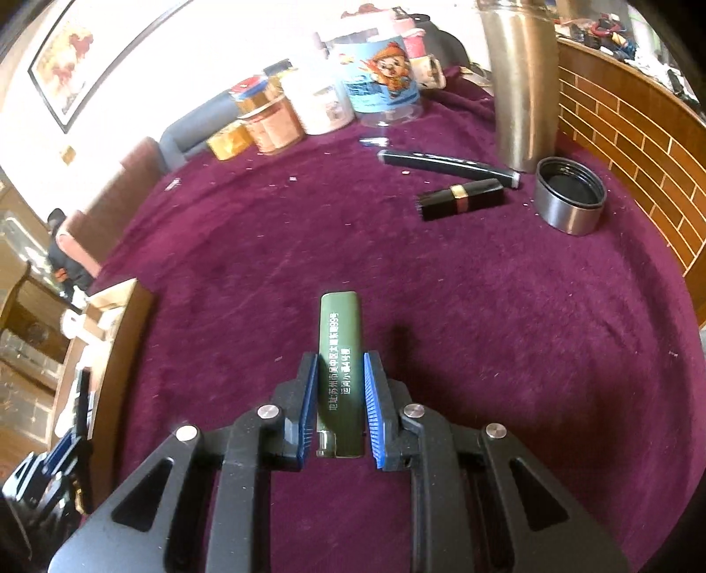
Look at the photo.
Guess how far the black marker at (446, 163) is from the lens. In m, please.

0.219

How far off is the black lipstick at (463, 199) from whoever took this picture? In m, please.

0.187

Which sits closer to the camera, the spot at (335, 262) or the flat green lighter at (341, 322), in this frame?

flat green lighter at (341, 322)

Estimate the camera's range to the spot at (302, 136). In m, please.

0.389

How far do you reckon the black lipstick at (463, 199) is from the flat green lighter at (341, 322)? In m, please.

0.142

